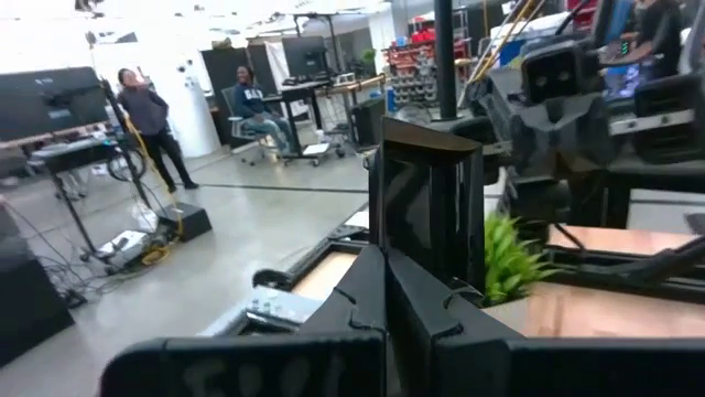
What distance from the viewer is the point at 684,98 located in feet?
0.854

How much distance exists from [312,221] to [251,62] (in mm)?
3025

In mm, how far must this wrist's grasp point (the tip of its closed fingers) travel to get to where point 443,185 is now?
46

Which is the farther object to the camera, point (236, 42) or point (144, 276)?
point (236, 42)

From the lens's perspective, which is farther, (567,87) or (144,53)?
(144,53)

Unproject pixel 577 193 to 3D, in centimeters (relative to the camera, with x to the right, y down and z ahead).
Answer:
(49.7, -1.8, 79.3)

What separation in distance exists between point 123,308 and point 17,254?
0.659 m

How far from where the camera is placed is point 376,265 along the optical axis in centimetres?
9.1

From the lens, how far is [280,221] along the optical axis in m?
3.084

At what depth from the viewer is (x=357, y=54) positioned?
195.20 inches

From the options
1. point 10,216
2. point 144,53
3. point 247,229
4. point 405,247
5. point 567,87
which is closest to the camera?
point 405,247

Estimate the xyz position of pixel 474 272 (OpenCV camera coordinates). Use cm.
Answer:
(4.4, 2.7, 13.3)

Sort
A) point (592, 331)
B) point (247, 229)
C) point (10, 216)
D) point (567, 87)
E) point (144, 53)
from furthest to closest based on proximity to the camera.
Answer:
point (144, 53)
point (247, 229)
point (10, 216)
point (592, 331)
point (567, 87)

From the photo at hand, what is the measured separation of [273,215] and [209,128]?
8.221 feet

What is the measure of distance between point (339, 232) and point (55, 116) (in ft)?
8.957

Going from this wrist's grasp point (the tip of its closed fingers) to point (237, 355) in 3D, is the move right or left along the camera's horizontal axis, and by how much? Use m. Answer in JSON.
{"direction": "left", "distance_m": 0.022}

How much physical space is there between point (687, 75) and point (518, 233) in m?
0.280

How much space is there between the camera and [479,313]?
67mm

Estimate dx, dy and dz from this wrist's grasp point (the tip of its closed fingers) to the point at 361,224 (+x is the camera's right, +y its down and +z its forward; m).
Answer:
(0.004, 0.031, 0.686)

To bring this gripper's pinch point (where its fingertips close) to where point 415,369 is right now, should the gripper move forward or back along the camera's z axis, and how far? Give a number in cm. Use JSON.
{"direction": "back", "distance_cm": 3.7}

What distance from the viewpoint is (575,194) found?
796 mm

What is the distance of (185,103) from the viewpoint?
4804mm

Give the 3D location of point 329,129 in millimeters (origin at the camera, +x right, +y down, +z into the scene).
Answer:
(-346, -967, 4791)

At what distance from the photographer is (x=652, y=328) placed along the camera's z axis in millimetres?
417

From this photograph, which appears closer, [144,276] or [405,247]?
[405,247]

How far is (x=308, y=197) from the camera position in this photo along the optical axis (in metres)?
3.463

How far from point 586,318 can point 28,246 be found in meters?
2.869
